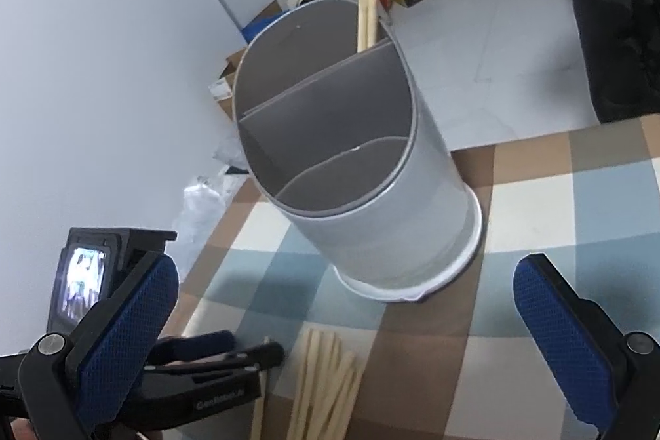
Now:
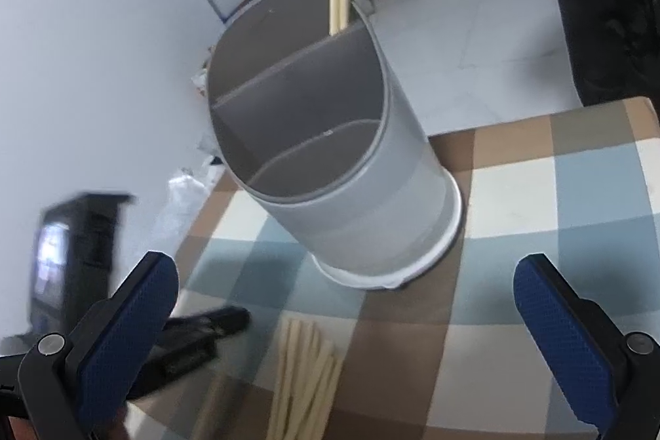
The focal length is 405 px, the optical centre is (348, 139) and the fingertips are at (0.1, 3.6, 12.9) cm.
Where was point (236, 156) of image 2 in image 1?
[264, 170]
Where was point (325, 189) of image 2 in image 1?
[352, 204]
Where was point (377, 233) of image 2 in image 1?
[400, 246]
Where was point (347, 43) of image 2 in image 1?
[374, 61]
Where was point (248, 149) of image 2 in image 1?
[275, 163]
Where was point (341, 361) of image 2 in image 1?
[361, 371]
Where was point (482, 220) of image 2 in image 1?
[501, 235]
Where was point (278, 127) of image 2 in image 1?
[305, 142]
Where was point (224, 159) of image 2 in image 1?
[251, 171]
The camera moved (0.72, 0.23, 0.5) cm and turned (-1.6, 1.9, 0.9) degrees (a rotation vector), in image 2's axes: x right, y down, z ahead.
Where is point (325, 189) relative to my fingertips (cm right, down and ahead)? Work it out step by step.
Same point in image 1: (352, 204)
Lens distortion: small
Corrected for the turn = (352, 204) rotated by (1.6, -1.9, -0.9) degrees = (340, 192)
Shift in x = 340 - 325 = 15 px
Pixels from centre = 340 - 348 = -8 px
Depth = (focal length * move right - pixels from centre * move ahead) / shift = (405 * 0.72 - (-8) * 0.5) / 15 = (291.6 - (-4)) / 15 = 295.6 / 15 = 19.7 cm
Right of the camera = (x - centre x) * depth / focal length = (325 - 348) * 19.7 / 405 = -1.1 cm
Down from the camera = (y - centre y) * depth / focal length = (189 - 139) * 19.7 / 405 = 2.4 cm
From the fingertips = (right, down, depth) - fingertips = (-1.1, 2.4, 19.7) - (0.1, 3.6, 12.9) = (-1.2, -1.2, 6.8) cm
If I closed now, would that point be between the fingertips? no
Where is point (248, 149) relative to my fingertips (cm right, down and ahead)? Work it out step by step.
Same point in image 1: (275, 163)
Lens distortion: too large to triangulate
Estimated depth: about 23.5 cm
Right of the camera = (x - centre x) * depth / focal length = (248 - 348) * 23.5 / 405 = -5.8 cm
Down from the camera = (y - centre y) * depth / focal length = (149 - 139) * 23.5 / 405 = 0.6 cm
From the fingertips = (right, down, depth) - fingertips = (-5.8, 0.6, 23.5) - (0.1, 3.6, 12.9) = (-5.9, -3.0, 10.6) cm
If I closed now, would that point be between the fingertips? no
